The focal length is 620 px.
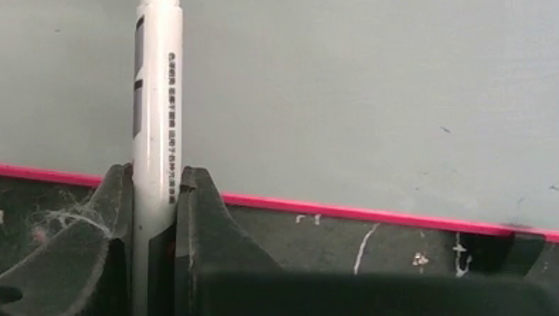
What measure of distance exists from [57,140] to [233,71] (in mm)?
77

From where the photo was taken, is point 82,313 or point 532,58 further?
point 532,58

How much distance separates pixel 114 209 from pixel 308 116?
0.113 m

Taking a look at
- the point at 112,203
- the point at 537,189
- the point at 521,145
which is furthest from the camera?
the point at 537,189

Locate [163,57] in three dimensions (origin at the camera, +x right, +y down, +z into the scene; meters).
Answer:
(-0.024, -0.020, 0.122)

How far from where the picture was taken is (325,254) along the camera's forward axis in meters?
0.282

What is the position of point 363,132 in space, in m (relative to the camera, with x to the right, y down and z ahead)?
(0.028, -0.009, 0.217)

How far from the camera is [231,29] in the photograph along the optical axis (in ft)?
0.593

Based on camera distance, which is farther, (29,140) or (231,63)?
(29,140)

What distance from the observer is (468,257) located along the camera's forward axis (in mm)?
291

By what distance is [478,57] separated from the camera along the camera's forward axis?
0.619ft

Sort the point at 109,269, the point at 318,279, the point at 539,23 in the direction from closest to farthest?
the point at 318,279, the point at 109,269, the point at 539,23

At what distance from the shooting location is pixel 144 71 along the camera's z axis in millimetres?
122

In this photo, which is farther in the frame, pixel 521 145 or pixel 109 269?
pixel 521 145

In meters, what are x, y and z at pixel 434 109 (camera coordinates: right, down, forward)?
(0.049, -0.016, 0.208)

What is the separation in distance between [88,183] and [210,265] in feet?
0.567

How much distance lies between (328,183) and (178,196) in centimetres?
12.8

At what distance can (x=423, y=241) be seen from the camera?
0.947ft

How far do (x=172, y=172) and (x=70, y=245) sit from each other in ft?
0.119

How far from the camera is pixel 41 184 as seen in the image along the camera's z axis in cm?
26.2

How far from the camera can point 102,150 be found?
226 millimetres

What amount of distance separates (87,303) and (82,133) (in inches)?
6.56

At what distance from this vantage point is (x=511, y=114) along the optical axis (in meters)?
0.209
